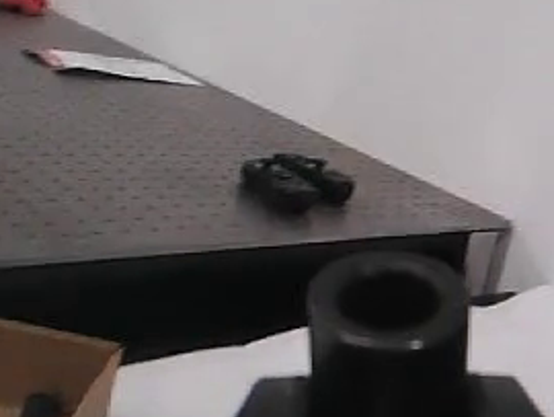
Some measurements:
The distance from the camera to the spot at pixel (x=390, y=74) comes out to 107.8cm.
As for the spot at pixel (x=239, y=81) and the spot at pixel (x=48, y=270), the farther away is the spot at pixel (x=239, y=81).
The scene depth at the spot at pixel (x=343, y=40) is 113.1cm.
The Euclidean distance from the spot at pixel (x=46, y=409) to the spot at pixel (x=390, y=74) measures 61.5cm.
Between the spot at pixel (x=503, y=118) and the spot at pixel (x=343, y=48), the one closer to the camera is the spot at pixel (x=503, y=118).
Looking through the camera, the spot at pixel (x=46, y=409) is about 57.6cm away.
distance from the spot at pixel (x=503, y=118) to the spot at pixel (x=343, y=48) is roughly 23.9cm
